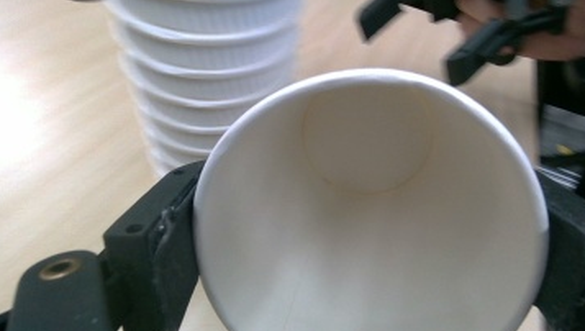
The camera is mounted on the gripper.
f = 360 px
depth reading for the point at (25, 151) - 259 mm
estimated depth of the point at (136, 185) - 249 mm
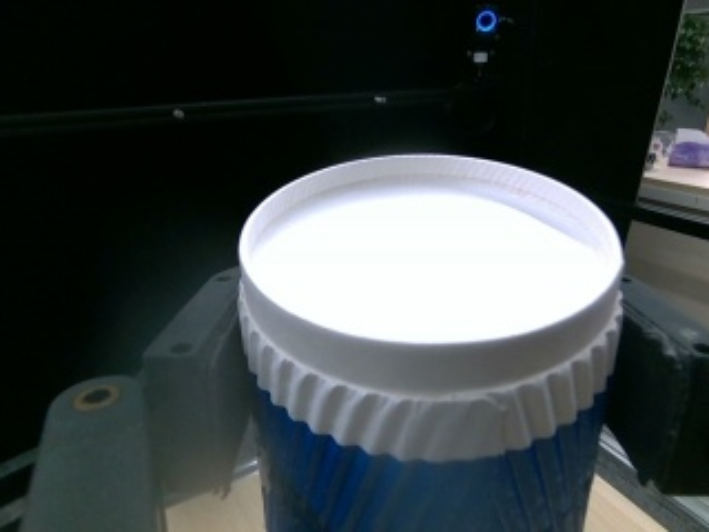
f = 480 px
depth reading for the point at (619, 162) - 1310 mm
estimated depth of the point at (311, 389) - 61 mm
